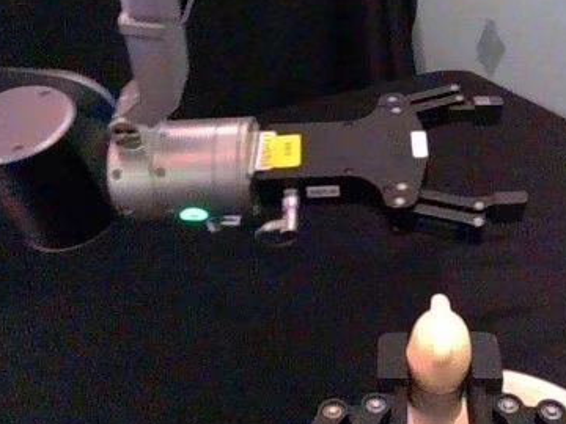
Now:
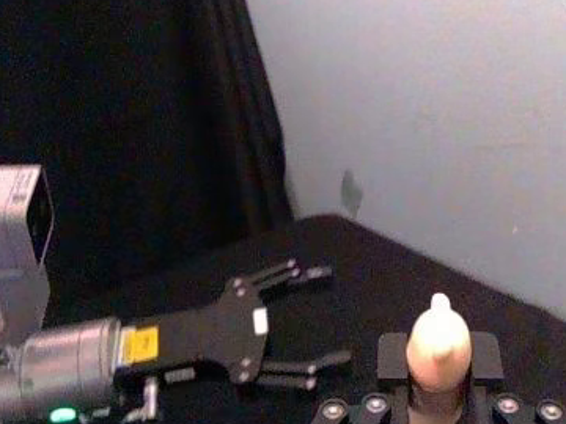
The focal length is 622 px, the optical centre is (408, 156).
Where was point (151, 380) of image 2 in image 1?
[291, 192]
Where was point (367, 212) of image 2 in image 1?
[507, 70]
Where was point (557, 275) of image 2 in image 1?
out of view
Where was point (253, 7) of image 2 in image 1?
out of view
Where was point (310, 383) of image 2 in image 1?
[478, 220]
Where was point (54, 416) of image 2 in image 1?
[185, 214]
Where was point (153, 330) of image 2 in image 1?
[295, 138]
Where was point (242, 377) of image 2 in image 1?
[398, 202]
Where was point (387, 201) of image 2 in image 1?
[534, 57]
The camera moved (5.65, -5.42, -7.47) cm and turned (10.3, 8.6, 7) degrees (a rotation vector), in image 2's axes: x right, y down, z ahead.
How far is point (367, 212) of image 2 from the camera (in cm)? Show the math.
In image 1: (507, 70)
Lens distortion: small
With the camera's turn undone = (507, 70) rotated by (-10.3, -8.6, -7) degrees = (408, 177)
Shift in x = 408 - 367 = 41 px
Pixels from centre = 408 - 408 = 0 px
Depth = (focal length × move right - pixels from centre × move ahead) / shift = (622 × 5.65 - 0 × (-7.47)) / 41 = (3514.3 - 0) / 41 = 3514.3 / 41 = 85.7 cm
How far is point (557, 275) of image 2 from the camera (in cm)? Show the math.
In image 1: out of view, so can't triangulate
Depth by eye ≈ 58.5 cm
